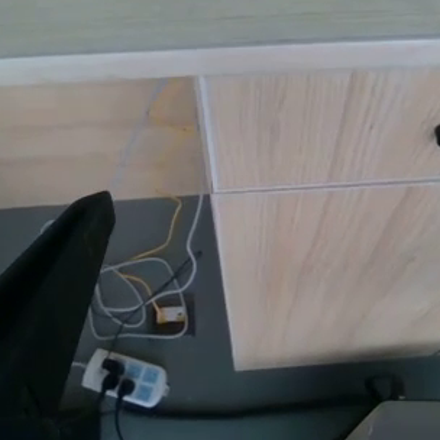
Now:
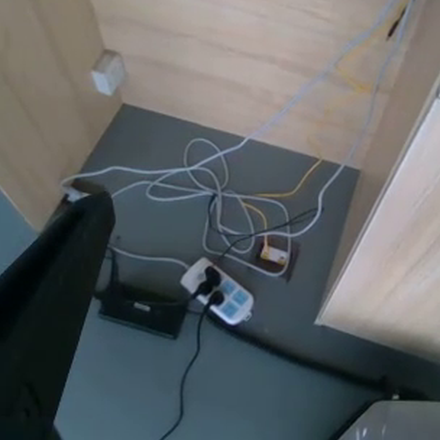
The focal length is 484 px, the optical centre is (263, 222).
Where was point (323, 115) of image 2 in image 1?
[166, 158]
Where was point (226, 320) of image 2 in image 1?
[144, 405]
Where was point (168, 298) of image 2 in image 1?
[75, 411]
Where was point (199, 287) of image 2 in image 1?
[103, 383]
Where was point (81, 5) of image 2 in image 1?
out of view
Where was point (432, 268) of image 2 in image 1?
[308, 307]
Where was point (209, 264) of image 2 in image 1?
[105, 354]
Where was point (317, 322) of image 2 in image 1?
[237, 369]
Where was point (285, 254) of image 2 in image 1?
[182, 309]
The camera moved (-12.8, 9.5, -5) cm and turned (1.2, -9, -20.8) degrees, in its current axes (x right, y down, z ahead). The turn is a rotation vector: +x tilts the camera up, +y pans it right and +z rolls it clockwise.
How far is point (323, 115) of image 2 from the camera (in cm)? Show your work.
In image 1: (166, 158)
Lens distortion: small
Without the rotation = (166, 158) rotated by (-1.2, 9, 20.8) degrees = (268, 153)
Shift in x = 268 − 323 = -55 px
Pixels from centre = 268 − 263 = 5 px
Depth = (focal length × move right − pixels from centre × move ahead) / shift = (484 × (-12.8) − 5 × (-5)) / (-55) = (-6195.2 − (-25)) / (-55) = -6170.2 / (-55) = 112.2 cm
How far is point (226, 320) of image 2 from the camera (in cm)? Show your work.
In image 1: (144, 405)
Lens distortion: small
Without the rotation = (144, 405) rotated by (-1.2, 9, 20.8) degrees = (163, 370)
Shift in x = 163 − 226 = -63 px
Pixels from centre = 163 − 263 = -100 px
Depth = (focal length × move right − pixels from centre × move ahead) / shift = (484 × (-12.8) − (-100) × (-5)) / (-63) = (-6195.2 − 500) / (-63) = -6695.2 / (-63) = 106.3 cm
